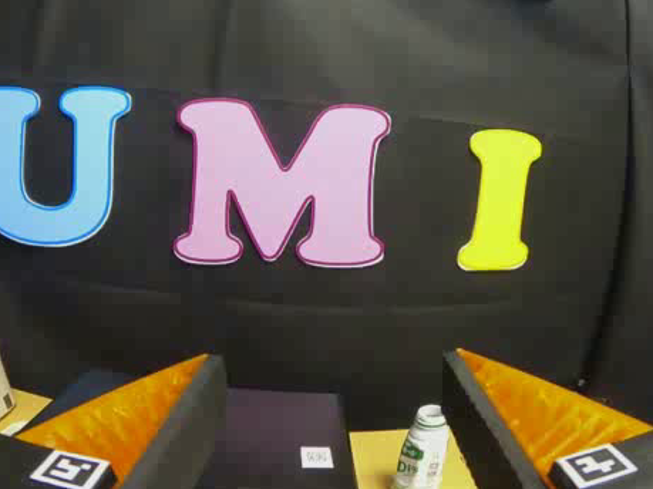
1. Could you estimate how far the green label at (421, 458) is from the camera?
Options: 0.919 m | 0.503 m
0.503 m
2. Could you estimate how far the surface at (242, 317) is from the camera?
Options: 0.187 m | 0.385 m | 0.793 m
0.793 m
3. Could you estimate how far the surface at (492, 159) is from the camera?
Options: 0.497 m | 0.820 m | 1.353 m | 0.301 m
0.820 m
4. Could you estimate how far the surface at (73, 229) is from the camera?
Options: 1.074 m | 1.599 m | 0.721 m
0.721 m
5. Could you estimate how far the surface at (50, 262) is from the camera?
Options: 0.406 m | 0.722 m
0.722 m
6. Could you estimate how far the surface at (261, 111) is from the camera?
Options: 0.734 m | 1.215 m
0.734 m
